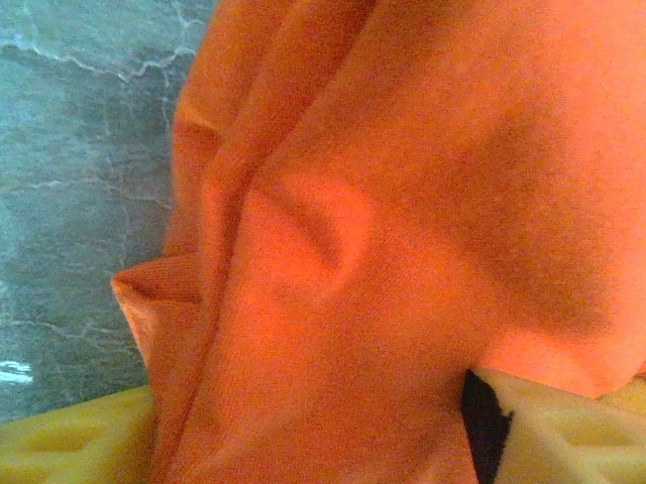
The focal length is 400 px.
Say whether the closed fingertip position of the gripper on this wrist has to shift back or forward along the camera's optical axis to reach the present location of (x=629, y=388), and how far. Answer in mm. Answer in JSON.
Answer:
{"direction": "forward", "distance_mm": 20}

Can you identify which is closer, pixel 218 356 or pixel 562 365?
pixel 218 356

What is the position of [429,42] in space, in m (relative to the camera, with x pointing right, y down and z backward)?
(0.021, -0.038, -0.074)

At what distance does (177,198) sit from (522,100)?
74mm

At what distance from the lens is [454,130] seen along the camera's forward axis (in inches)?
3.17

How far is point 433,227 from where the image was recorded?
8.6cm

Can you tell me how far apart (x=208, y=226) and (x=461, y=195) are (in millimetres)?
53

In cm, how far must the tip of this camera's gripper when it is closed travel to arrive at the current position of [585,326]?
6.6

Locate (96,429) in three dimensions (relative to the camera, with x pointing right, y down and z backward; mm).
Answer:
(-39, 33, -70)

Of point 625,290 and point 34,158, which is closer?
point 34,158

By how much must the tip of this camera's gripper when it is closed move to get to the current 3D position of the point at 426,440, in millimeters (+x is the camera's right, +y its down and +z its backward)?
(25, 13, -2)

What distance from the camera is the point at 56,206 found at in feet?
0.243

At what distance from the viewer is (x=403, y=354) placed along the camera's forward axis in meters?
0.088

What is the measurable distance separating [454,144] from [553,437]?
55mm

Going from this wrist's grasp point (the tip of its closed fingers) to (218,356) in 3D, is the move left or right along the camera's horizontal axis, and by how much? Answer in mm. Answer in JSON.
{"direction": "left", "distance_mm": 21}

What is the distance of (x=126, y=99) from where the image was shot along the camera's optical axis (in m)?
0.073

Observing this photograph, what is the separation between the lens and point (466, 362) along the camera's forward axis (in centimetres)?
9.3

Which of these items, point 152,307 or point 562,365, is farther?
point 562,365

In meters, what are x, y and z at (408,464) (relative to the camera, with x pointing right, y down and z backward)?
(0.022, 0.054, -0.096)

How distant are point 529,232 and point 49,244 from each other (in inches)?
3.92

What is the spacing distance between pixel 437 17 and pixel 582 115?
4.0 centimetres

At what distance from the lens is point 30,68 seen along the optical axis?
0.219 feet

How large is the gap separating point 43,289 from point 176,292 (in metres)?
0.025

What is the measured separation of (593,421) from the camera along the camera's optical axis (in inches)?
2.73

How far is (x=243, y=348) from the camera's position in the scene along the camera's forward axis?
0.255 ft
